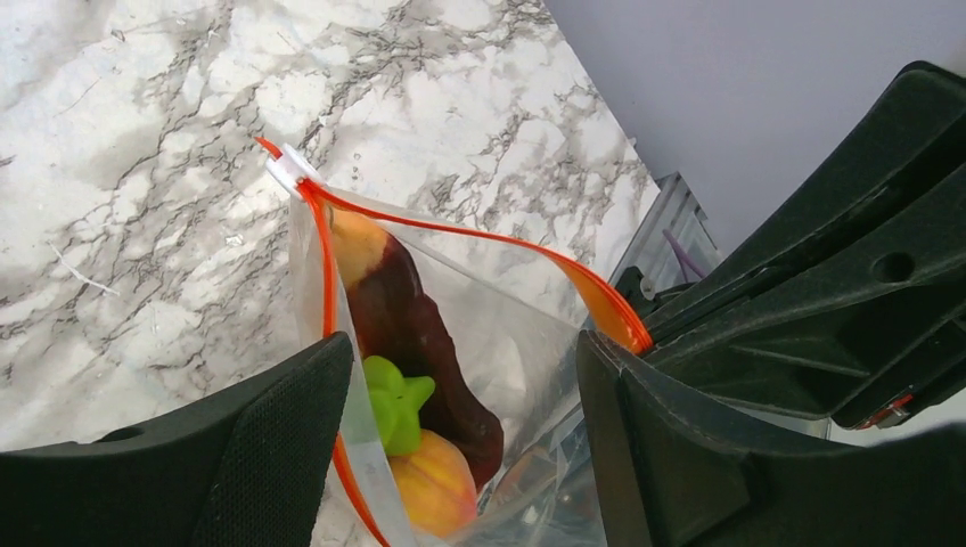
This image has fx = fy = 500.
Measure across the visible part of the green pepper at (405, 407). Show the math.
True span ~ 4.8 cm
Opposite edges: (397, 367), (414, 451)
Span in pixels = sqrt((414 - 397)**2 + (451 - 367)**2) = 86 px
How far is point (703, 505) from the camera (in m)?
0.066
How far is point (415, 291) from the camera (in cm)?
25.2
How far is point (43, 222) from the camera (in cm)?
26.8
